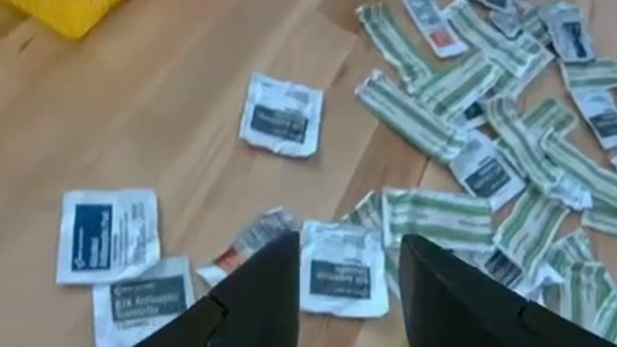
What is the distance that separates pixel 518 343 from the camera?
62mm

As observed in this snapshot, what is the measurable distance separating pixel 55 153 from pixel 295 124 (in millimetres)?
145

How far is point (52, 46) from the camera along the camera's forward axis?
1.010 ft

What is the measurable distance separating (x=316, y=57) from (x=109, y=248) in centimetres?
19.6

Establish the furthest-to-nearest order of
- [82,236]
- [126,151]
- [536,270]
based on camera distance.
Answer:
[536,270], [126,151], [82,236]

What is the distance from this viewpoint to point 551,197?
1.228 ft

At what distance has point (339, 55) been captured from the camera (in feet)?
1.239

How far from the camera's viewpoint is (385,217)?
324 millimetres

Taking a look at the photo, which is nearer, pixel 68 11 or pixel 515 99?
pixel 68 11

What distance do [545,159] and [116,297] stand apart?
0.317m

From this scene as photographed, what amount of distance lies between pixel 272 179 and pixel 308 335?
0.095m

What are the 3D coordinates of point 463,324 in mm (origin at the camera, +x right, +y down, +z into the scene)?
(22, 22, 73)

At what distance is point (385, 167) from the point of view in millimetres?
345

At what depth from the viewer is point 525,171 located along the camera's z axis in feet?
1.237

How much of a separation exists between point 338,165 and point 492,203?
0.115 meters

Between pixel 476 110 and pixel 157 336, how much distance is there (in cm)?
36.6

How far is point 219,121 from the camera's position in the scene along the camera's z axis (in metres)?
0.321

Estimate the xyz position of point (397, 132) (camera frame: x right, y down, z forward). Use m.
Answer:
(0.063, -0.029, 0.361)

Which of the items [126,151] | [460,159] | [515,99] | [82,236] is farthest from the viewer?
[515,99]

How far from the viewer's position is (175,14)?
0.347 meters

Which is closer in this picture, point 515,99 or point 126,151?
point 126,151

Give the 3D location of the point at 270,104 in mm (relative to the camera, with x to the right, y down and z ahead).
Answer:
(-25, -46, 337)
